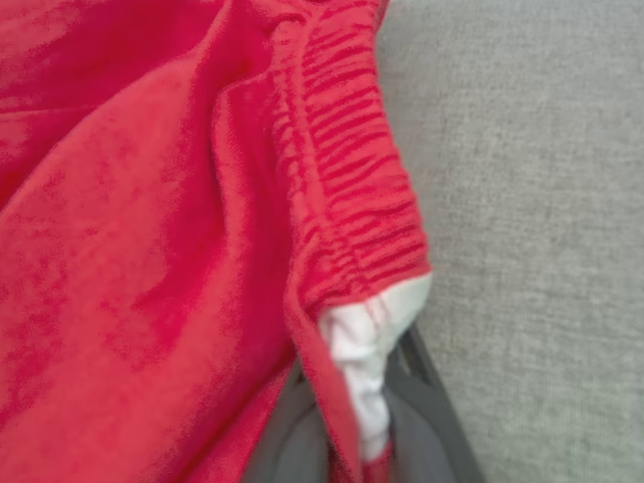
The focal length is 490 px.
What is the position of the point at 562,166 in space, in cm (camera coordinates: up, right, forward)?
(1.9, 6.1, 12.1)

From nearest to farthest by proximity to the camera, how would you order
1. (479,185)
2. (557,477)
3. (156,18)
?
(557,477) < (479,185) < (156,18)

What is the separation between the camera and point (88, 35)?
0.142m

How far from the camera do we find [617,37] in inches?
6.12

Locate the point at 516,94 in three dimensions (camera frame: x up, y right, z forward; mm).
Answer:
(44, 58, 144)

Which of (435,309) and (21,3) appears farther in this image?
(21,3)

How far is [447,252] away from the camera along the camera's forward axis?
112mm

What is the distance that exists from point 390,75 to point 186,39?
0.064 metres

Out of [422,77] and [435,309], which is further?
[422,77]

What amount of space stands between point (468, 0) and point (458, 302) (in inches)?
5.63

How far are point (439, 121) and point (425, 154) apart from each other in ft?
0.049

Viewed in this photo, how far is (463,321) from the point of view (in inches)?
3.92

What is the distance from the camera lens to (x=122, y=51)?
0.149m

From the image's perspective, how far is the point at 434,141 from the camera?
0.137 metres

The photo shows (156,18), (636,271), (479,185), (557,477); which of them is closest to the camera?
(557,477)

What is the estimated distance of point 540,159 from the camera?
0.408 feet

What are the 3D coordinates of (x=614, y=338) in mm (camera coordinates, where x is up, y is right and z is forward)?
(-18, 57, 89)

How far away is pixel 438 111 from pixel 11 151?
0.113 meters

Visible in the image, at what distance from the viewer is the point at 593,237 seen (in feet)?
0.345

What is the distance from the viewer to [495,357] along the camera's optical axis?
9.3 cm

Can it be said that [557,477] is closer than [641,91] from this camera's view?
Yes
